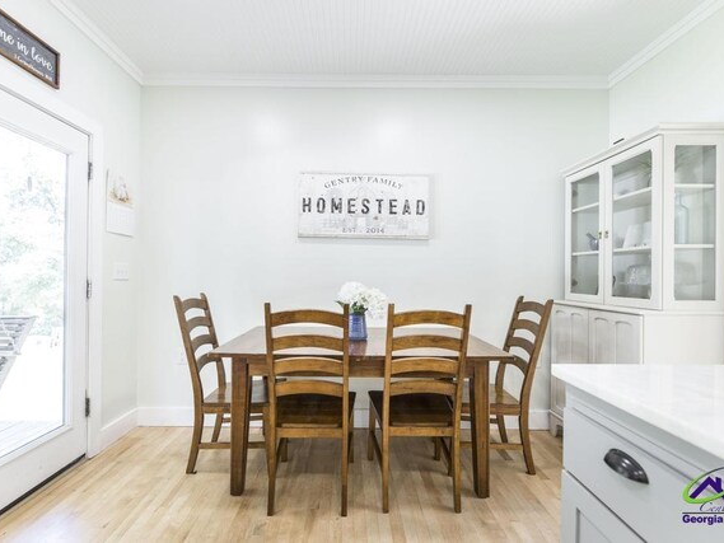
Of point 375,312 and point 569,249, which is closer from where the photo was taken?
point 375,312

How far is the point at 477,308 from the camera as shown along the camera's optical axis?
3.23 m

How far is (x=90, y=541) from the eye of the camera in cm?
178

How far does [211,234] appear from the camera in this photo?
3195 millimetres

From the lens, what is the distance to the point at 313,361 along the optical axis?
1.95 m

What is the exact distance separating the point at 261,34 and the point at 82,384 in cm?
250

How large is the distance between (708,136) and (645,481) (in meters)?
2.26

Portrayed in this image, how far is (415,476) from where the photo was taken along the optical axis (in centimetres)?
240

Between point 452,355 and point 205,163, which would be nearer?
point 452,355

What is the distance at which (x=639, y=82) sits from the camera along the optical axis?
9.68 ft

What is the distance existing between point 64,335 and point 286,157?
1914 mm

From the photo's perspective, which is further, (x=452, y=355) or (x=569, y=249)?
(x=569, y=249)

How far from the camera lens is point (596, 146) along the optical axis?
326cm

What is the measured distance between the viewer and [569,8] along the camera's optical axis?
2.42 metres

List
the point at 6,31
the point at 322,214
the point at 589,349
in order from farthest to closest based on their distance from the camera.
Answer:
the point at 322,214 → the point at 589,349 → the point at 6,31

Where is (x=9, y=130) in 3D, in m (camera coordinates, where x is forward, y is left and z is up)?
(1.97, 1.73, 0.69)

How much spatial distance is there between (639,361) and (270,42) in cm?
296

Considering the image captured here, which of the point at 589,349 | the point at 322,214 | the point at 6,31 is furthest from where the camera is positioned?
the point at 322,214

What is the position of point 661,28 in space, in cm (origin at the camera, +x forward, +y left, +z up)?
(263, -188, 153)

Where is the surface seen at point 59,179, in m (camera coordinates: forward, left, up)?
(2.35, 1.76, 0.53)

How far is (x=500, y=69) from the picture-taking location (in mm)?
3111

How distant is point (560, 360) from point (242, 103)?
308 centimetres

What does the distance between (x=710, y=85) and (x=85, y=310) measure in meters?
3.94
